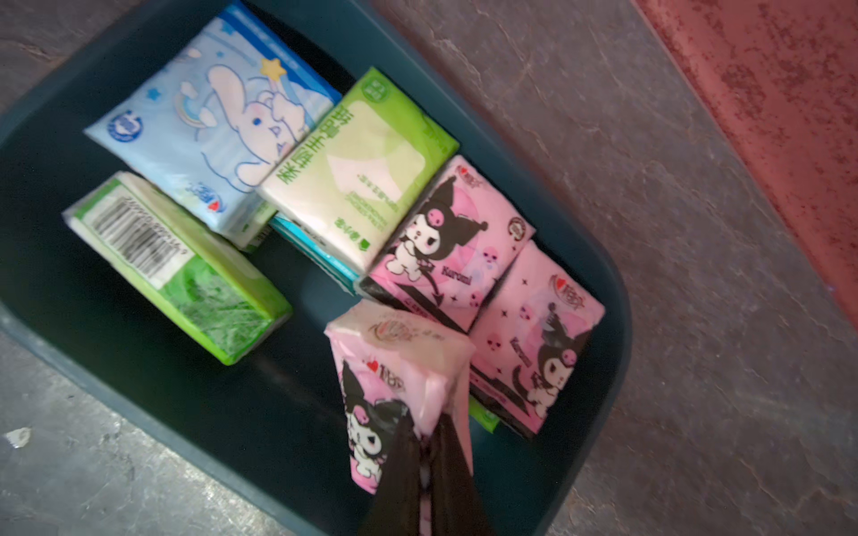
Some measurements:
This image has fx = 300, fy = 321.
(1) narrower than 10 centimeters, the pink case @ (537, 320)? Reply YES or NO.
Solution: YES
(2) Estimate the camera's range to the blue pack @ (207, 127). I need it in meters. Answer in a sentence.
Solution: The camera is separated from the blue pack @ (207, 127) by 0.111 meters.
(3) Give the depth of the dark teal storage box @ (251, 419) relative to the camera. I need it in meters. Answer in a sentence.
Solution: Along the camera's viewing axis, the dark teal storage box @ (251, 419) is 0.129 meters out.
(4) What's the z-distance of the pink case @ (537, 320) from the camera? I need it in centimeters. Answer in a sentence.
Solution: The pink case @ (537, 320) is at a depth of 14.3 centimeters.
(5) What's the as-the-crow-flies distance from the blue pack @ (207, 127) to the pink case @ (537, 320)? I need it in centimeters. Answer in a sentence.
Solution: The actual distance between the blue pack @ (207, 127) and the pink case @ (537, 320) is close to 15.6 centimeters.
